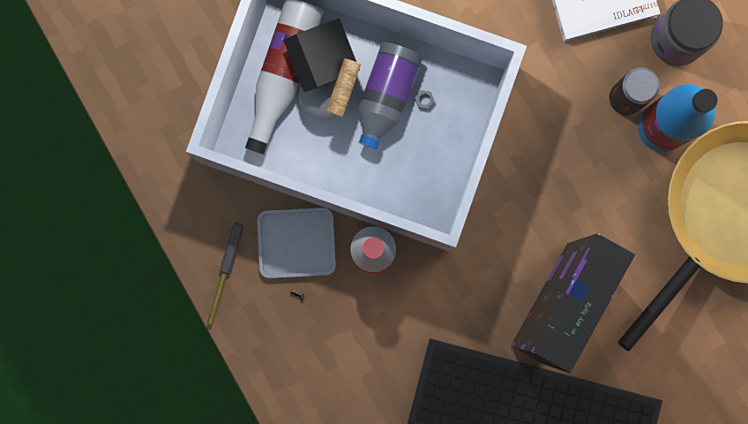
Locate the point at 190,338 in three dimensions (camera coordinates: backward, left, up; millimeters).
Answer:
(-3080, 371, -256)

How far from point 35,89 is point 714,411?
1.559 m

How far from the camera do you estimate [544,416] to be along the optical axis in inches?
89.05

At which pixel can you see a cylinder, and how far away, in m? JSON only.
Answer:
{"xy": [343, 87], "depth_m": 2.194}

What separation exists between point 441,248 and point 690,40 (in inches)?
18.67

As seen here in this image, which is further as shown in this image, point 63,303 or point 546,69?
point 63,303

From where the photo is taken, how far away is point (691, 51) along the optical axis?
219.3 centimetres

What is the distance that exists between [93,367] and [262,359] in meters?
0.893

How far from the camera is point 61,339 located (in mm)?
3080

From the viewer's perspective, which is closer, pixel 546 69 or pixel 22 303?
pixel 546 69

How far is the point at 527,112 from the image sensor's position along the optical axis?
2.307 meters

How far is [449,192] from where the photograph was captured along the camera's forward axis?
2296mm

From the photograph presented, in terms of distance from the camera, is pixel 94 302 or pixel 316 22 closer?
pixel 316 22

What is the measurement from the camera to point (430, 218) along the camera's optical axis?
2.294 metres

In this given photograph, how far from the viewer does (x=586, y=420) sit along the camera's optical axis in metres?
2.264

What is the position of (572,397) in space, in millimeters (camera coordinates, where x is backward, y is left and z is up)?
(-2264, -294, -274)

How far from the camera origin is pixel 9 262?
3.090 meters

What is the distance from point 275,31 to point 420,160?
0.290m
